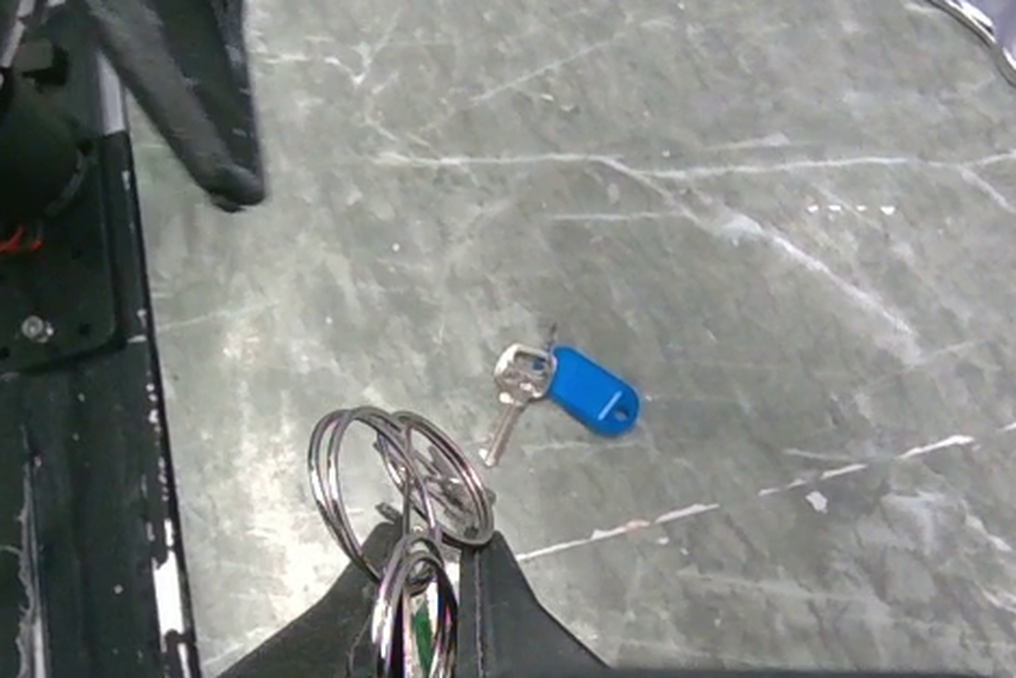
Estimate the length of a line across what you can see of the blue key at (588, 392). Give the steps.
Real size ≈ 3.9 cm
Endpoints: (555, 370), (634, 424)
Size in pixels = sqrt((634 - 555)^2 + (424 - 370)^2) = 96 px
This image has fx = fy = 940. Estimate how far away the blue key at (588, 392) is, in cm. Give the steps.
Depth = focal length * real size / size in pixels = 940 * 3.9 / 96 = 38.2 cm
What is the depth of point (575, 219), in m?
0.411
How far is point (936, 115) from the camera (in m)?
0.397
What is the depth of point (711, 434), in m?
0.375
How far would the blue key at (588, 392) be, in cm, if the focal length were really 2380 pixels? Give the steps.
Depth = focal length * real size / size in pixels = 2380 * 3.9 / 96 = 96.7 cm
